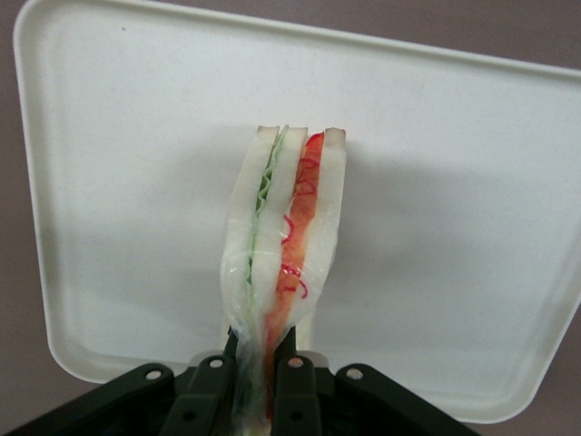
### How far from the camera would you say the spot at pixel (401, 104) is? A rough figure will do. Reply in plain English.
From the lens, the spot at pixel (401, 104) is about 21 cm away.

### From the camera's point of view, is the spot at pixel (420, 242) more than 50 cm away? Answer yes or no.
no

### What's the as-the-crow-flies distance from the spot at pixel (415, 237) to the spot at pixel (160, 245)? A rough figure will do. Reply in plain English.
From the spot at pixel (415, 237) to the spot at pixel (160, 245) it is 18 cm.

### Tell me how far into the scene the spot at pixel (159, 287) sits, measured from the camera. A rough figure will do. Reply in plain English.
From the viewpoint of this photo, the spot at pixel (159, 287) is 26 cm away.

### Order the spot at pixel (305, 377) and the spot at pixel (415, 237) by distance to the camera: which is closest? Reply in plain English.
Weighing the spot at pixel (305, 377) against the spot at pixel (415, 237) for camera distance, the nearer is the spot at pixel (305, 377).

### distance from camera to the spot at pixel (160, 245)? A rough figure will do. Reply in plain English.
The spot at pixel (160, 245) is at a depth of 25 cm.

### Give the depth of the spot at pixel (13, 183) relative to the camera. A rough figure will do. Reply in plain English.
From the lens, the spot at pixel (13, 183) is about 23 cm away.

